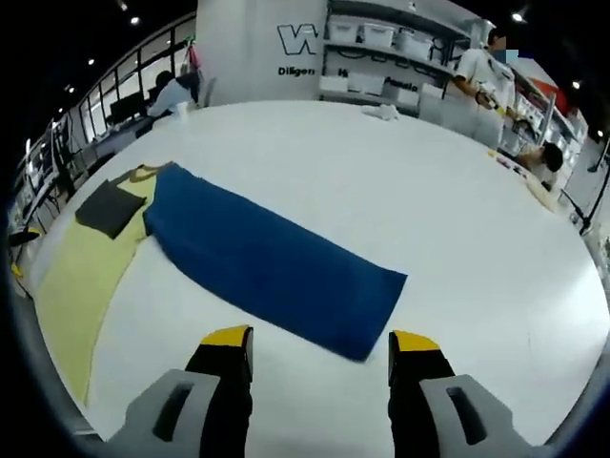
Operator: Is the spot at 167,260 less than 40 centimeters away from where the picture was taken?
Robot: Yes.
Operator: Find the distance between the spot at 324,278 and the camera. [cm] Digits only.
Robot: 17.2
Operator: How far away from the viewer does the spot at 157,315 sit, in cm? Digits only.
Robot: 13.1
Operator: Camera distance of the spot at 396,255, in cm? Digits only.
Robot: 19.5
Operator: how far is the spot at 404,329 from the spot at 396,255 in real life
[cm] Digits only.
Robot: 7.9
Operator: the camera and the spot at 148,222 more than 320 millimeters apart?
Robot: No.
